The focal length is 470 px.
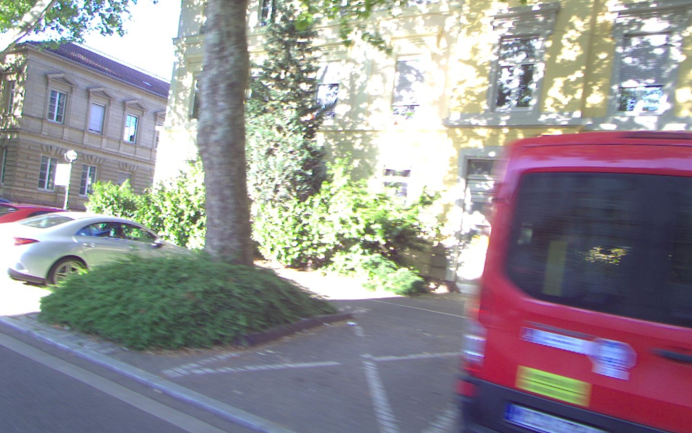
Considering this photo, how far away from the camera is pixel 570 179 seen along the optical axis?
3.14m

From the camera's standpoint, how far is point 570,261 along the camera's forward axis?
3.10 metres

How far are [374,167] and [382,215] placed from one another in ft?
15.4

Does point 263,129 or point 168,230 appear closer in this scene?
point 263,129

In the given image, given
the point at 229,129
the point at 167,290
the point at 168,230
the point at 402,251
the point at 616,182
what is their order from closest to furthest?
1. the point at 616,182
2. the point at 167,290
3. the point at 229,129
4. the point at 402,251
5. the point at 168,230

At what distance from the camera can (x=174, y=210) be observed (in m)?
16.5

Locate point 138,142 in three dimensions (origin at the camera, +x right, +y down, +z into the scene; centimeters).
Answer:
(-1573, -537, 3518)

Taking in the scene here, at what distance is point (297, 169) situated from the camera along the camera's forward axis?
14659 mm

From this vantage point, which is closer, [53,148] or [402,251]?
[402,251]

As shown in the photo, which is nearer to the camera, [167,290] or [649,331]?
[649,331]

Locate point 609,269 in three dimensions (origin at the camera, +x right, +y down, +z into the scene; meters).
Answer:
(1.60, 0.31, 2.97)

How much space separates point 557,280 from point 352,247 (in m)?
12.1

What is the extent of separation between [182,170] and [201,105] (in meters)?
11.9

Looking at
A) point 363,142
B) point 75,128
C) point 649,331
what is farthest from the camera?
point 75,128

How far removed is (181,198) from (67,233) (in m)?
8.41

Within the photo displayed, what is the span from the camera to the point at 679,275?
9.36 feet

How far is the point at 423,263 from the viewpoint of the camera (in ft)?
54.4

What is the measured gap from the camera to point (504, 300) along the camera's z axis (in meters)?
3.24

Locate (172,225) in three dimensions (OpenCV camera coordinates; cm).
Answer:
(-640, 30, 1708)

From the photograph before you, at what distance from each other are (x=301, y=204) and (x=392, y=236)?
3.59 m

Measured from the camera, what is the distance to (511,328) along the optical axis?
3166mm

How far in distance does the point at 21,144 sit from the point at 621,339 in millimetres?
33810

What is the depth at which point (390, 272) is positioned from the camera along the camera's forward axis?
14255 mm
